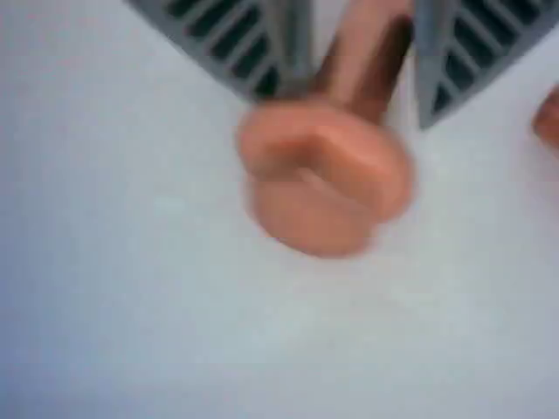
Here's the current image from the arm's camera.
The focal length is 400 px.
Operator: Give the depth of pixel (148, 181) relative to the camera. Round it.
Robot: 0.11 meters
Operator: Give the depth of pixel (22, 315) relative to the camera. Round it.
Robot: 0.13 meters
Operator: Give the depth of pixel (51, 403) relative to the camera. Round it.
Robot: 0.15 meters
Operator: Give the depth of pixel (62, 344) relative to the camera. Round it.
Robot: 0.14 meters
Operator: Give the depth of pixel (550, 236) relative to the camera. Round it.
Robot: 0.11 meters
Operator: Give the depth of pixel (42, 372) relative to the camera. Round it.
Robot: 0.14 meters
